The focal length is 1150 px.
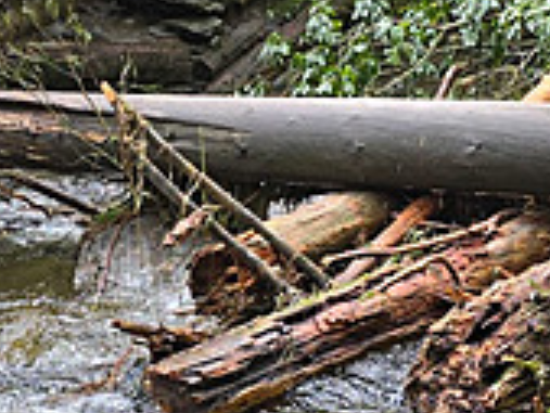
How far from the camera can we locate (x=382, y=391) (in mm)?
5338

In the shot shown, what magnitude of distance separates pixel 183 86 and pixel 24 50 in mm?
2007

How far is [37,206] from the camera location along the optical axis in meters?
8.44

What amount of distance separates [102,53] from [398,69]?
2883mm

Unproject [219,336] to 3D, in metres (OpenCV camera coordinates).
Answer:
(-0.26, 0.59, 5.27)

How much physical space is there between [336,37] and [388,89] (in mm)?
816

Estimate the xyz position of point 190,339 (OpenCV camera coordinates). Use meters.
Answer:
(-0.40, 0.61, 5.31)

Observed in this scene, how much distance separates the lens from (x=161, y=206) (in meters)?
7.29

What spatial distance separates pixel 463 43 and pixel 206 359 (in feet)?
13.5

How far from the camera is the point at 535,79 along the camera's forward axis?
8117 millimetres

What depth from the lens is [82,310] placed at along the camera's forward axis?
6593 mm

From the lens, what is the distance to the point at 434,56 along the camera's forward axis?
8.96 m

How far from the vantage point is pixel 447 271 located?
5.78m

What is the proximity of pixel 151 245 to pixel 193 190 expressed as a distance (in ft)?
2.58

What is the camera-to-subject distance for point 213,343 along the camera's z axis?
204 inches

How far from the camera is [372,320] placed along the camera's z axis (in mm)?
5373

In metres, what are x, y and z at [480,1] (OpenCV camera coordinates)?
(1.37, -1.40, 8.08)

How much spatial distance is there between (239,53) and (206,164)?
440cm
